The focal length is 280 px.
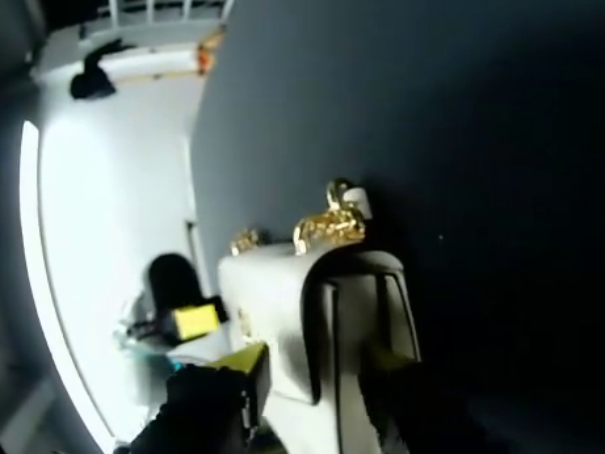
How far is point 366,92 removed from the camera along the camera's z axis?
108 mm

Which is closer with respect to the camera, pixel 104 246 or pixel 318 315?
pixel 318 315

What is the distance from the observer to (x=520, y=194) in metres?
0.059

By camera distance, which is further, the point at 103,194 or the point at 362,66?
the point at 103,194

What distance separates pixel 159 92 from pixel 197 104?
43.6 centimetres

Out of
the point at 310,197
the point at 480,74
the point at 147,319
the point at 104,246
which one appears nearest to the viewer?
the point at 480,74

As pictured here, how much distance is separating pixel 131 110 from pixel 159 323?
8.939 ft

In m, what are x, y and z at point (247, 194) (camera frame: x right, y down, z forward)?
(-0.059, -0.034, 0.292)

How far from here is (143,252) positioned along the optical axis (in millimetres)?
2183

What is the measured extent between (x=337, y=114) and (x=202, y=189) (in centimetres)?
56.3

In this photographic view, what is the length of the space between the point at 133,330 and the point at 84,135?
271.7 centimetres

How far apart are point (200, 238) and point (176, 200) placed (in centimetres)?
169.9

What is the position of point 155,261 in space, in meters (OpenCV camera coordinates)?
(-0.185, 0.042, 0.314)

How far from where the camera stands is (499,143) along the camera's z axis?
62 millimetres

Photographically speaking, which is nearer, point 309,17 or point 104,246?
point 309,17

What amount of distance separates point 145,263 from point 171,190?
69.2 centimetres

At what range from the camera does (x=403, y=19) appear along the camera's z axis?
0.258 ft

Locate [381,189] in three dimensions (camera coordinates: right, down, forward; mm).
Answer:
(33, -16, 113)

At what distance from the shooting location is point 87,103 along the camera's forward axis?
1.974 metres

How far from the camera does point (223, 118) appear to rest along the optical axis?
1.143ft

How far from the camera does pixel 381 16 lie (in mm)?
87

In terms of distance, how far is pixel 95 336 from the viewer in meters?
1.895

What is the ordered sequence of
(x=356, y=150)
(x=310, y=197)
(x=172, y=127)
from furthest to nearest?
1. (x=172, y=127)
2. (x=310, y=197)
3. (x=356, y=150)
